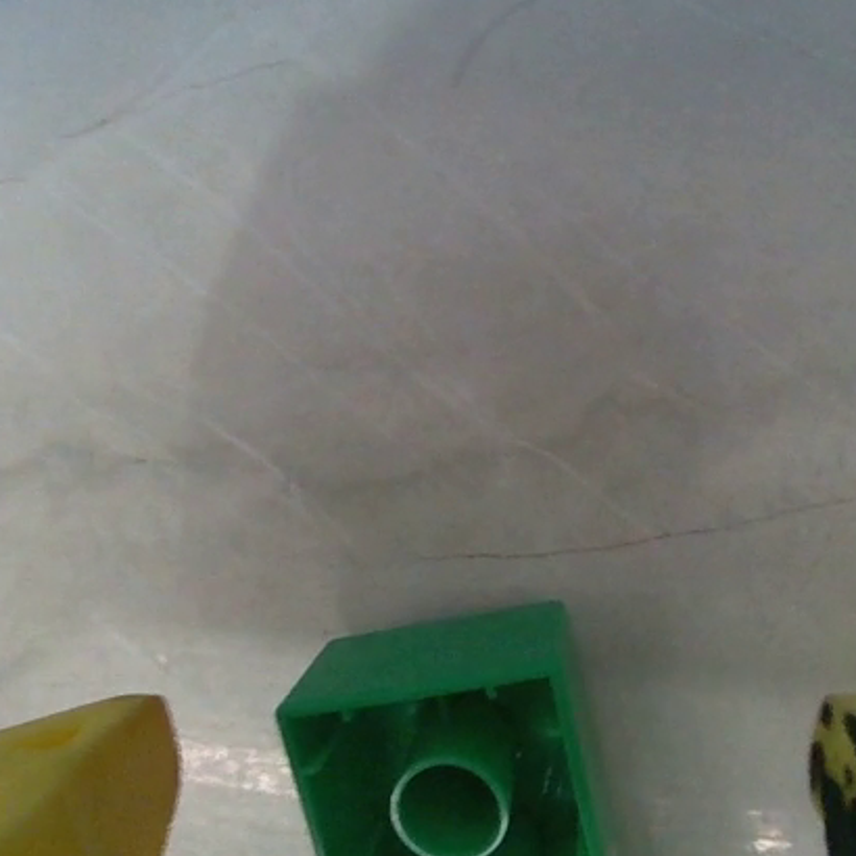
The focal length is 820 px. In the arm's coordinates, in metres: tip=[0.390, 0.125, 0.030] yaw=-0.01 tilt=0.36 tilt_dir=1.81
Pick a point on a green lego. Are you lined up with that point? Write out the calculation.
Green lego: at (449, 783)
Going straight down, the gripper lands at: (494, 740)
Gap right in the image: about -0.005 m
Gap up in the image: about -0.007 m
Image right, in the arm's axes = (cos(yaw), sin(yaw)) = (cos(-0.01), sin(-0.01)) = (1.000, -0.010)
Image up, in the arm's axes = (-sin(yaw), cos(yaw)) = (0.010, 1.000)
Move = gap right * image right + gap up * image up = -0.005 * (1.000, -0.010) + (-0.007) * (0.010, 1.000) = (-0.005, -0.007) m
New position = tip + move = (0.390, 0.125) + (-0.005, -0.007) = (0.385, 0.118) m
Length of the move = sqrt((-0.005)^2 + (-0.007)^2) = 0.009 m
Lined up (within 0.02 m)? 0.009 < 0.02, so yes
